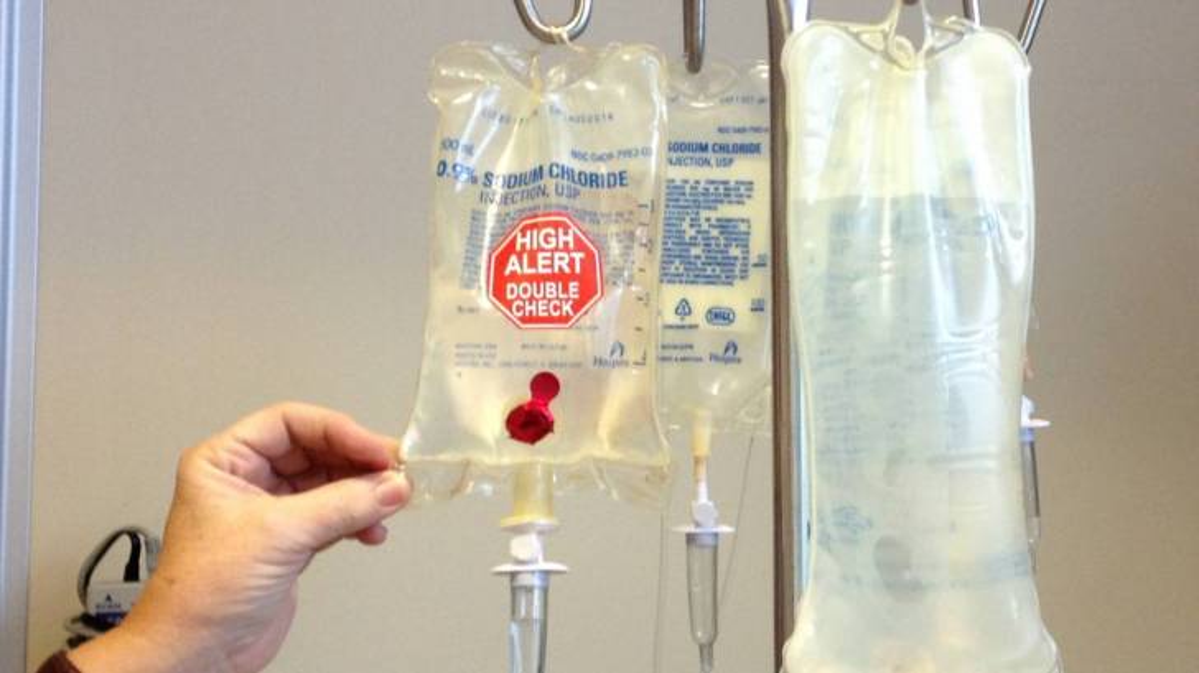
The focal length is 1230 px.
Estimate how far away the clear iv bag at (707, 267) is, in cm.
85.5
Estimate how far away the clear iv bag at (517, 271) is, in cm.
72.1
